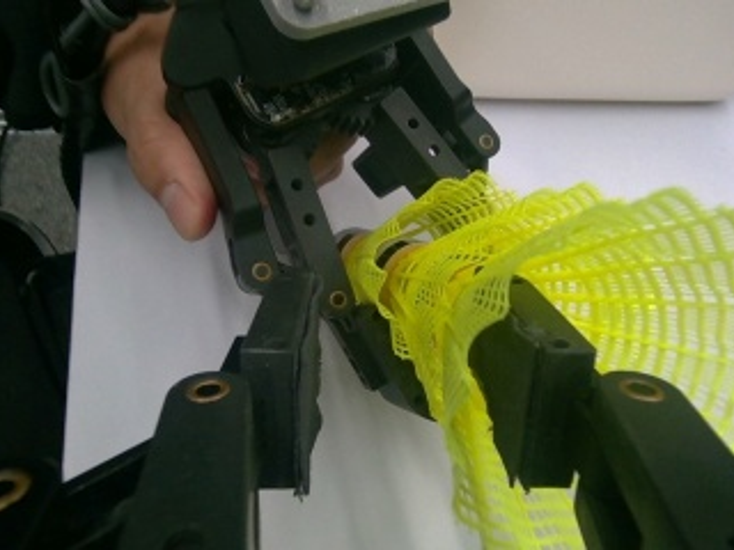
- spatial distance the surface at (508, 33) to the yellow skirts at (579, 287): 18.6 cm
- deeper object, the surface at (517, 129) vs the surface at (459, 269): the surface at (517, 129)
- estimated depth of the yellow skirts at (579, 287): 12.8 cm
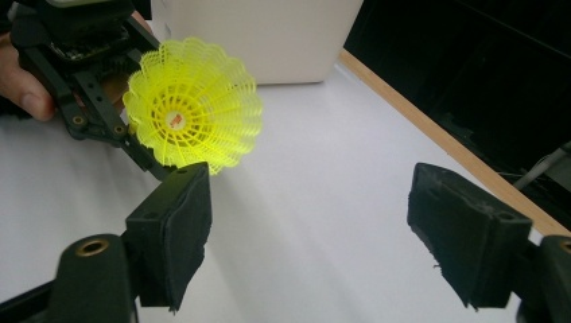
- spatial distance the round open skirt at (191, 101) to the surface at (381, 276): 21.0 cm
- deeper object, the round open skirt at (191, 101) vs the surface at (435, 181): the round open skirt at (191, 101)
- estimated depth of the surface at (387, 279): 25.3 cm
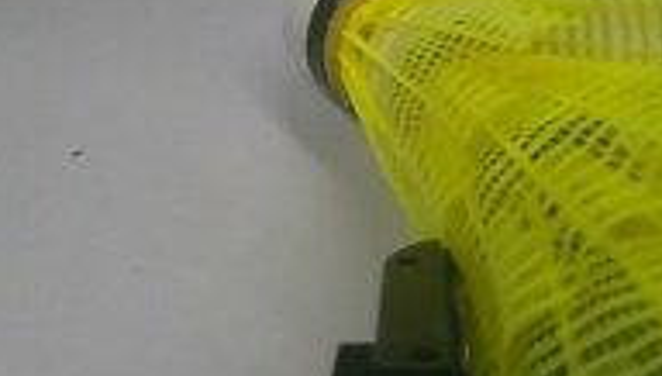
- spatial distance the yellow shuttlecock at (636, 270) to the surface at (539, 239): 1.2 cm
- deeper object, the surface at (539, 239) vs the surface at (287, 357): the surface at (287, 357)
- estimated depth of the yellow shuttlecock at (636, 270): 7.6 cm
